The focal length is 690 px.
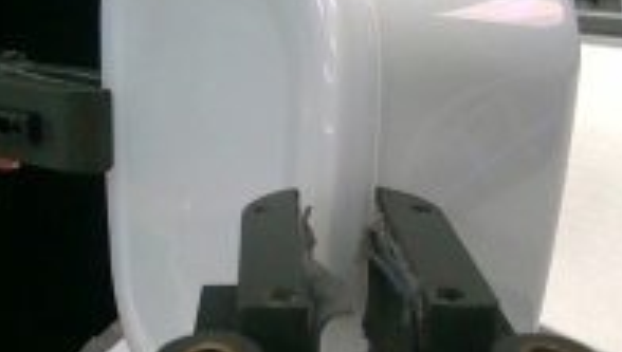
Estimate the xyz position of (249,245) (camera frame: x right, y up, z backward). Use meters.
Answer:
(-0.008, -0.009, -0.089)

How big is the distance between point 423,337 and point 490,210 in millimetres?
88

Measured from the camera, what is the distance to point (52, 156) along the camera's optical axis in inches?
7.74

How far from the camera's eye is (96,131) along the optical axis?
0.652 ft

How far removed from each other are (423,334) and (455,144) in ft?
0.230

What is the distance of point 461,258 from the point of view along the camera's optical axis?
87 mm

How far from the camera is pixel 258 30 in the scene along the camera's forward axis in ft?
0.449

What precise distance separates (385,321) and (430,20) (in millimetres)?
61

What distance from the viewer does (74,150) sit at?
0.196 meters

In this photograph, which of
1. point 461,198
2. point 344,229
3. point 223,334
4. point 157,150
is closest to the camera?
point 223,334

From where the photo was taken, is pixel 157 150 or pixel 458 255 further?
pixel 157 150

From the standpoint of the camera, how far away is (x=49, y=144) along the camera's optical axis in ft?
0.643

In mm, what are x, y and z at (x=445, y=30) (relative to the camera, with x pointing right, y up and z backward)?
(25, 27, -131)

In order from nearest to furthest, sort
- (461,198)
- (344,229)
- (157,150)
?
(344,229) < (461,198) < (157,150)

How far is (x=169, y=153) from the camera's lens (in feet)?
0.597

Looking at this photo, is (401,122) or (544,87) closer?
(401,122)

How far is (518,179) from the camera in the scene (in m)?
0.162

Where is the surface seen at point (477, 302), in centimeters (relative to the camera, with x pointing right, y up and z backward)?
(1.8, -1.4, -7.6)

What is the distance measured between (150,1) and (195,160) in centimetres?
4.2

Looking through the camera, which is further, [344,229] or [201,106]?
[201,106]

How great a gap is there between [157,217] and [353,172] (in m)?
0.094

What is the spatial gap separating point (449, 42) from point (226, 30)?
4.9cm

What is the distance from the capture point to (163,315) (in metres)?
0.194
